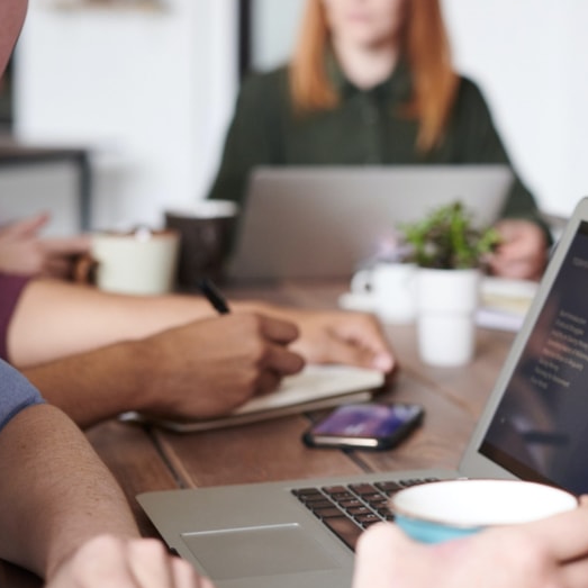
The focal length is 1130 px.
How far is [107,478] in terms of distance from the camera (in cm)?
77

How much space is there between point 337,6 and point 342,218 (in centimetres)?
94

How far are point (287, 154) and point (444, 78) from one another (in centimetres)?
40

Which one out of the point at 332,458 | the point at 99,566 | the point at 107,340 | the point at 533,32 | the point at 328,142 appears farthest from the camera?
the point at 533,32

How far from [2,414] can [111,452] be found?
175 mm

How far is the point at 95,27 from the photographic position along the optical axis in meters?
4.99

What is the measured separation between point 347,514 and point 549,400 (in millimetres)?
174

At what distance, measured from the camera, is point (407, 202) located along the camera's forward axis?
6.00 ft

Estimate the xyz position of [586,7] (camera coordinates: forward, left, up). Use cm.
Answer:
(423, -109, 107)

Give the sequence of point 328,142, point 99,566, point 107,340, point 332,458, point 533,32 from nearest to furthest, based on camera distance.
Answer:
point 99,566 < point 332,458 < point 107,340 < point 328,142 < point 533,32

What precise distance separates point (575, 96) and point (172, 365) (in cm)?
357

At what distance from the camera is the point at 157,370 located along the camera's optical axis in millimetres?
1058

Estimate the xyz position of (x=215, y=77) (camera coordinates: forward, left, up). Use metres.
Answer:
(5.23, 0.36, 1.00)

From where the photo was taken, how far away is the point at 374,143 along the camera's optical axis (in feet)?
8.64

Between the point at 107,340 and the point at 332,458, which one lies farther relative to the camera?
the point at 107,340

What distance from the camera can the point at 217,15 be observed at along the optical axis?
5.15 metres

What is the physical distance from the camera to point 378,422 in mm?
1042

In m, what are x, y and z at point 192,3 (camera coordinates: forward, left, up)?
(5.05, 0.45, 1.30)

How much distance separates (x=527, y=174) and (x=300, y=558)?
4074 mm

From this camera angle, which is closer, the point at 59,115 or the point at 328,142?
the point at 328,142

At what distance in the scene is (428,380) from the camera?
4.23 feet

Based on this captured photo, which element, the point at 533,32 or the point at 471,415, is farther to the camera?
the point at 533,32

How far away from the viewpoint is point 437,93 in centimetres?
259
